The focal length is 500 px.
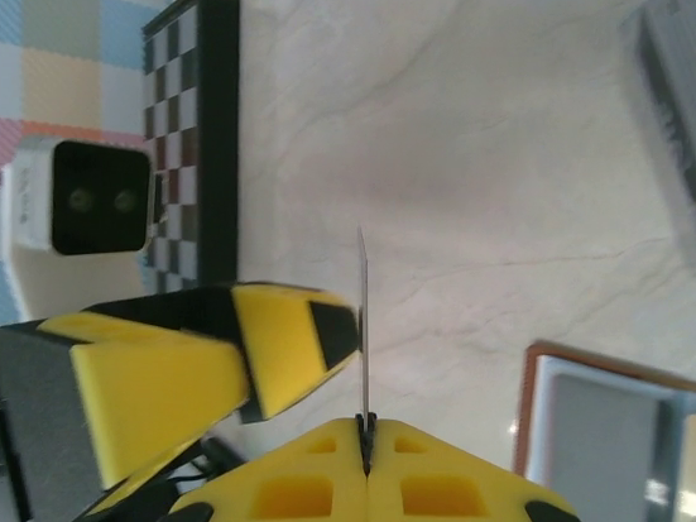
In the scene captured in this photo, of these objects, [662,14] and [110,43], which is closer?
[662,14]

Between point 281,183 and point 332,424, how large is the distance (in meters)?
0.395

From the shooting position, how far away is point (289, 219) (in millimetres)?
454

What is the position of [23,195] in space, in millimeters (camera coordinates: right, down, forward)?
(-112, -23, 173)

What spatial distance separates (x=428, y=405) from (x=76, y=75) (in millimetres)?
610

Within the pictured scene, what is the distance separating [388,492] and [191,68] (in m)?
0.527

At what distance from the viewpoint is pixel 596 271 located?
9.57 inches

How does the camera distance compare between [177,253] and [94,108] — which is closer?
[177,253]

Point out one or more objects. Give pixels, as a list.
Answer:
- dark credit card [364, 322]

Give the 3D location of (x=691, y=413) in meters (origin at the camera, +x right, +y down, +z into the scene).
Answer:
(0.144, 0.064, 0.202)

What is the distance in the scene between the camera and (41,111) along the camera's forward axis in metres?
0.623

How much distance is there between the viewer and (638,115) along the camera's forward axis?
225mm

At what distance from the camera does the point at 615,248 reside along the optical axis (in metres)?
0.236

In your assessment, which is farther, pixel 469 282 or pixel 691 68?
pixel 469 282

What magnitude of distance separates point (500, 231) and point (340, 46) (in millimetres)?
207

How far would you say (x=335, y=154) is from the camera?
400 millimetres

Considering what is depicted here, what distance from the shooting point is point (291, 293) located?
0.202 meters

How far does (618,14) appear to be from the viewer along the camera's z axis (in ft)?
0.753
